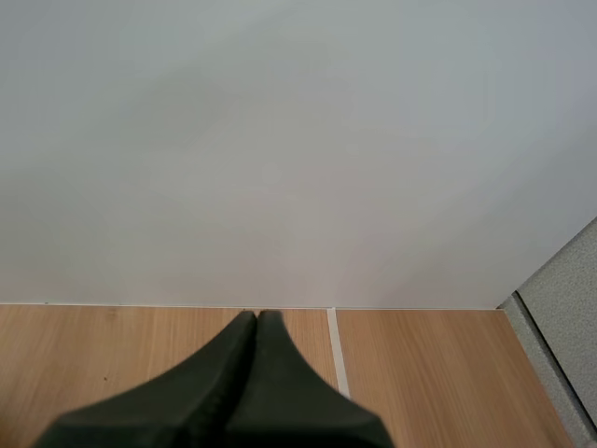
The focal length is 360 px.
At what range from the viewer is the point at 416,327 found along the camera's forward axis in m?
0.497

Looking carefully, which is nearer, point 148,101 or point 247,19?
point 247,19

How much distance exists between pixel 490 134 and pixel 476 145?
0.013 meters

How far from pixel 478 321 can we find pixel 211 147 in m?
0.449

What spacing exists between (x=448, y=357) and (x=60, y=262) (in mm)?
477

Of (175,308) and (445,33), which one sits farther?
(175,308)

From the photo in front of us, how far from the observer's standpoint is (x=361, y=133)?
289 millimetres

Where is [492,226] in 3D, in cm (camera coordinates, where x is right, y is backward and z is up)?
(20.9, -39.2, 0.2)

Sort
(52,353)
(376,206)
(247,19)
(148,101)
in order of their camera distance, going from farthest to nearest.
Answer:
(52,353), (376,206), (148,101), (247,19)

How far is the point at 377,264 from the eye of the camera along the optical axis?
0.428 meters

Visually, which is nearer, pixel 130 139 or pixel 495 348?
pixel 130 139

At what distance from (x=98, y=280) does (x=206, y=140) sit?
0.237m

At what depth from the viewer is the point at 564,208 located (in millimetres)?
380

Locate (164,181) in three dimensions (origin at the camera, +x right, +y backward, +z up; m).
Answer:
(-0.117, -0.309, 0.040)

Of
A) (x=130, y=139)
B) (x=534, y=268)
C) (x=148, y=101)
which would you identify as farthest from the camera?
(x=534, y=268)

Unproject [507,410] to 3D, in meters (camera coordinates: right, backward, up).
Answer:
(0.253, -0.437, -0.223)

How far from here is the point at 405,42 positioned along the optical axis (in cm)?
23.9

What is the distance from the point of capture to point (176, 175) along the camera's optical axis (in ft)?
1.000

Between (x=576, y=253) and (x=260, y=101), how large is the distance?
1.342ft

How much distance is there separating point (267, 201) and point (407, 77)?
6.18 inches

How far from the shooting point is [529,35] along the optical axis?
24.2 cm

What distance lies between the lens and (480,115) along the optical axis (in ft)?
0.937

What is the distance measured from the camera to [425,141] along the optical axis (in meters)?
0.300
